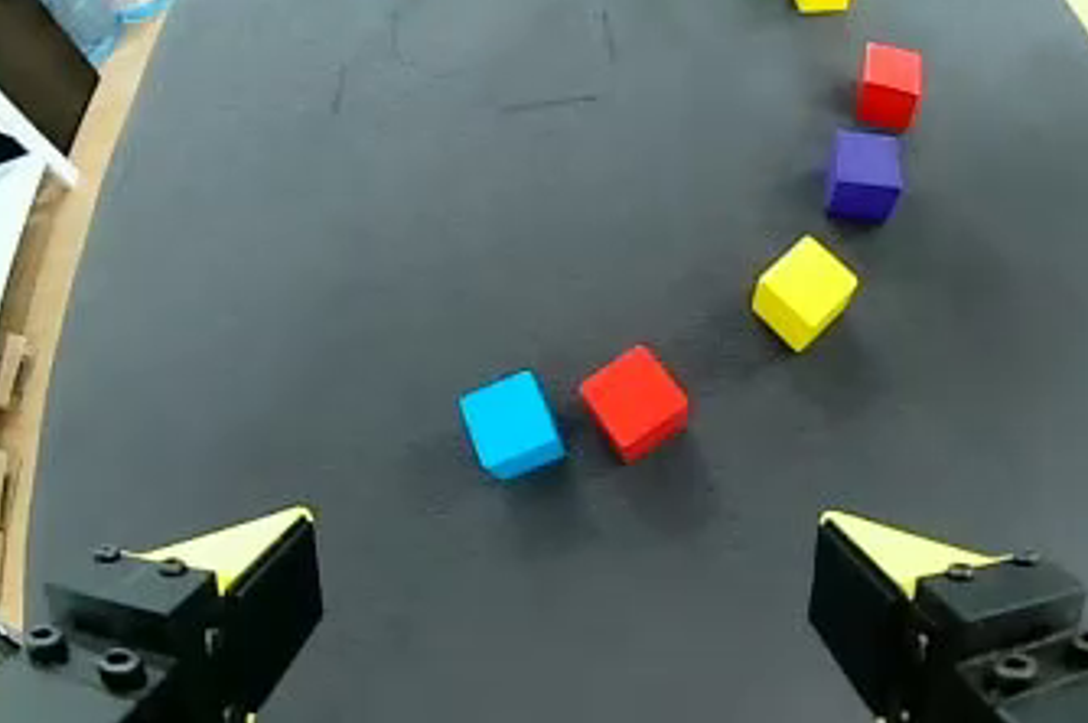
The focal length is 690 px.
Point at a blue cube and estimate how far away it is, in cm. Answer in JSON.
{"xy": [506, 418], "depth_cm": 25.5}
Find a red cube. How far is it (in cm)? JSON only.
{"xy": [636, 402], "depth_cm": 25.1}
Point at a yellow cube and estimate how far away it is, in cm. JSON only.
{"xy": [802, 291], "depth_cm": 26.1}
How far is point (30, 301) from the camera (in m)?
1.325
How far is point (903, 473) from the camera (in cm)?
24.9
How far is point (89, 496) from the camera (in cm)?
28.8
